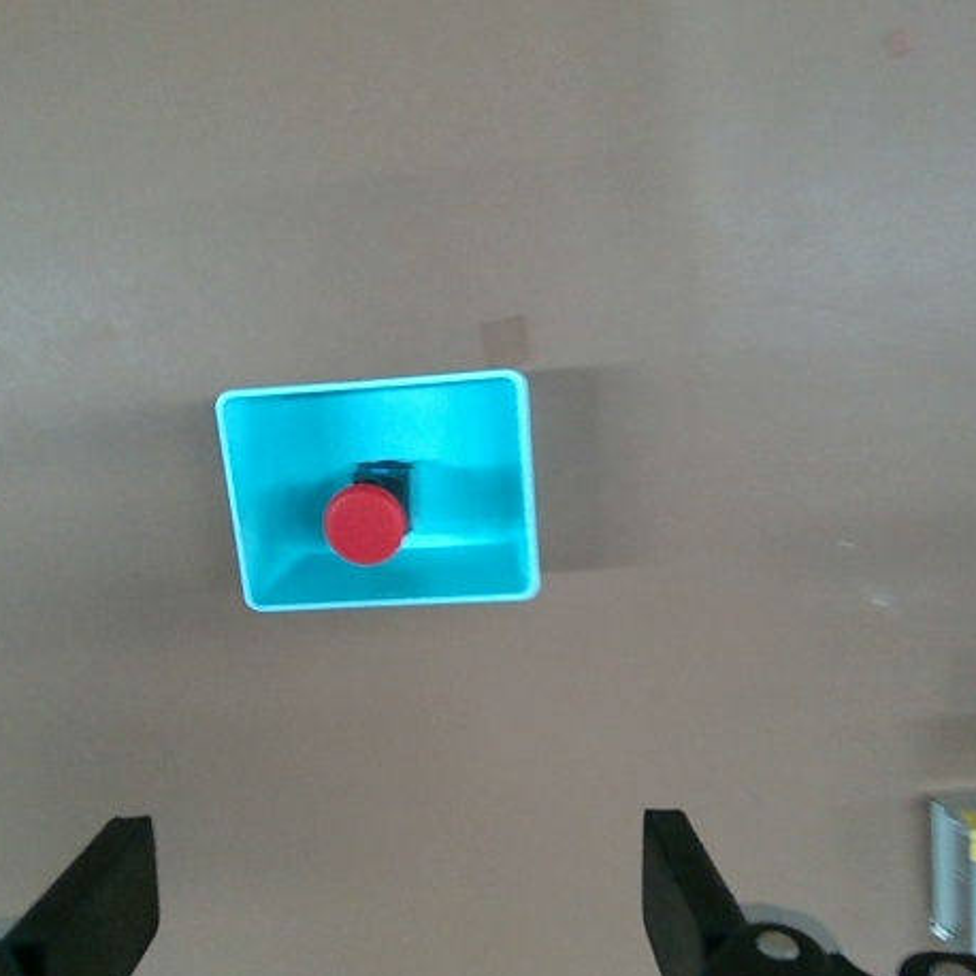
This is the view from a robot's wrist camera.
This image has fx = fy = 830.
1. What distance is there between the cyan box seen at column 295, row 442 and the red button seen at column 367, row 521?
10.1cm
